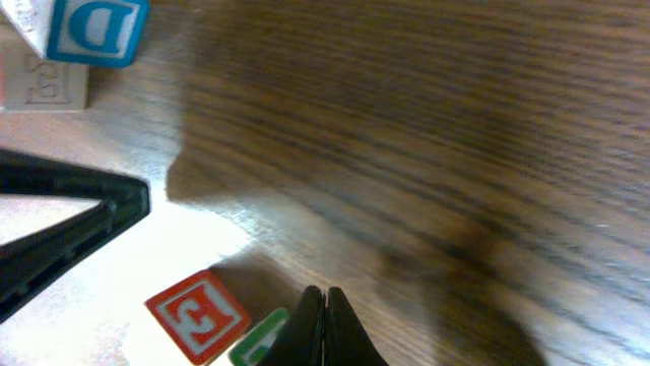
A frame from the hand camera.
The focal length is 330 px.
Question: I need the actual distance from the point at (514, 305) to the point at (112, 219), not the on-screen one. Use millimeters. No need to be exact.
Answer: approx 134mm

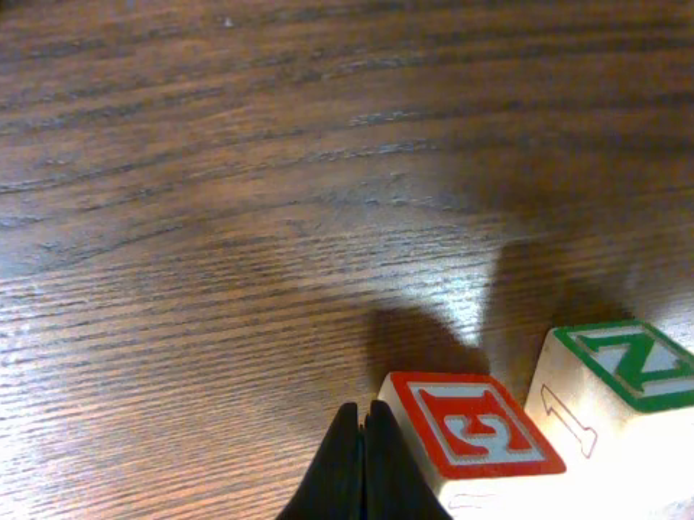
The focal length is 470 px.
Question: I need the actual distance from the point at (688, 422) to the point at (22, 201), not the on-screen one. Use millimeters. No need to be exact.
Answer: approx 126mm

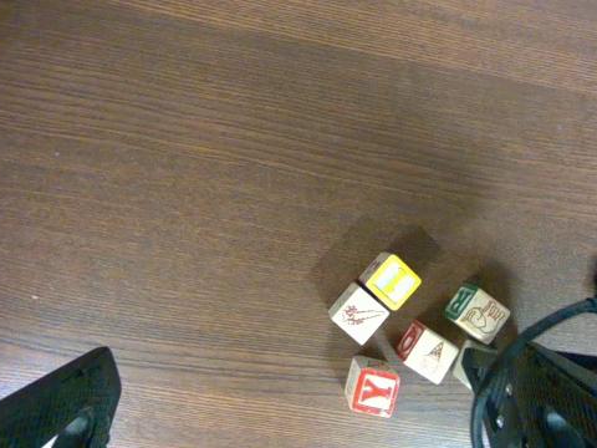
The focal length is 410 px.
Question: I need the actual distance from the point at (462, 202) to the point at (304, 152), not the on-screen one. Use millimeters. No need to be exact.
Answer: approx 132mm

